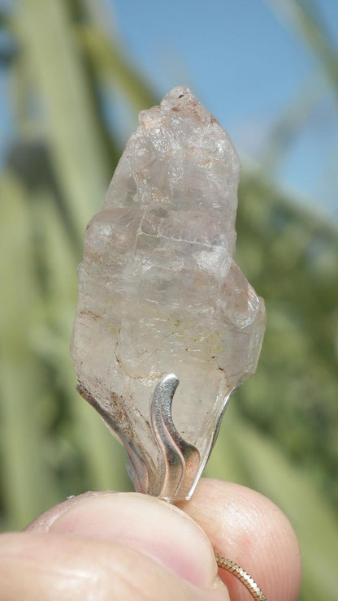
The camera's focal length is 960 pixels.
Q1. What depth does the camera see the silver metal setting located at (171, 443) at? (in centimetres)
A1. 9.3 cm

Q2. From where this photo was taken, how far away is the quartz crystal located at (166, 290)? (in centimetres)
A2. 9.2 cm

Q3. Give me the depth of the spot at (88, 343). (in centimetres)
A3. 9.4 cm

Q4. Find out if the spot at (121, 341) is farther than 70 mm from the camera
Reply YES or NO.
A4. YES

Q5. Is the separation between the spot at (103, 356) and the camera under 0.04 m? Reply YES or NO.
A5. NO

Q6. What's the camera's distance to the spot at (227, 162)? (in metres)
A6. 0.096 m

